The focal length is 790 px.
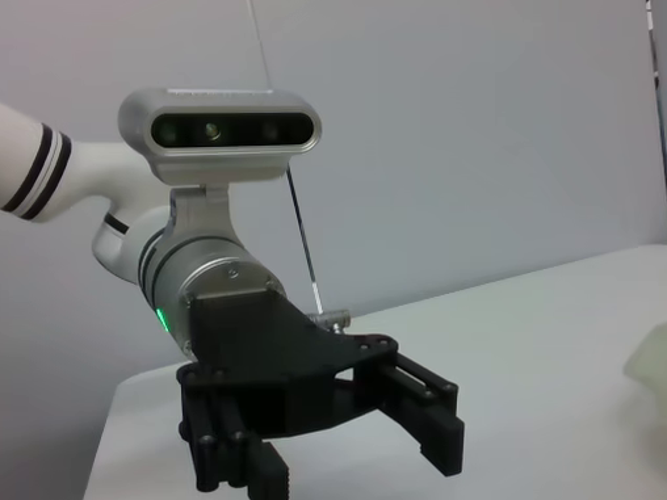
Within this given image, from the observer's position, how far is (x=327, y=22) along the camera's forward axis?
786 millimetres

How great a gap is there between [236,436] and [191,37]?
1.874 feet

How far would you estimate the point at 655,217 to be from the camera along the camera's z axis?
874mm

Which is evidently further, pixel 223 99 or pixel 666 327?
pixel 666 327

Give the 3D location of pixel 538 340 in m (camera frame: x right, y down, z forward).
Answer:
(0.175, 0.077, 0.670)

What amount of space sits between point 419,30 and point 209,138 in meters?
0.492

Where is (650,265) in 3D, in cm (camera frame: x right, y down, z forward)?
(32.4, 1.6, 80.2)

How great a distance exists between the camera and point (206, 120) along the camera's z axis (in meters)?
0.356

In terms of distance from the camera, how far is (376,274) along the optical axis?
852 millimetres

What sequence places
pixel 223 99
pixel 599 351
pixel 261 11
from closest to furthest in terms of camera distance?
pixel 223 99 < pixel 599 351 < pixel 261 11

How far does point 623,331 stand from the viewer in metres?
0.650

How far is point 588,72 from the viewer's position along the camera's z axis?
0.829 metres

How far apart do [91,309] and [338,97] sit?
1.062 ft

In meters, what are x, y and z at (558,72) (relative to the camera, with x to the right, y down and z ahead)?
(0.234, -0.185, 0.826)

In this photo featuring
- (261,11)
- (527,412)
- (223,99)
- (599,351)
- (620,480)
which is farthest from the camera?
(261,11)

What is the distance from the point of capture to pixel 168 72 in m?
0.775

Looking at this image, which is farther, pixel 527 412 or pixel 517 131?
pixel 517 131

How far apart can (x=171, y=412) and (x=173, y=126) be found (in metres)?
0.386

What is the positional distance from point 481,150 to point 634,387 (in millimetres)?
357

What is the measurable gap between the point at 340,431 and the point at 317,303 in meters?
0.286

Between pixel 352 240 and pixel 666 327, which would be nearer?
pixel 666 327

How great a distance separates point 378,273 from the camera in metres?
0.852

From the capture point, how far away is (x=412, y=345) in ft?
2.360
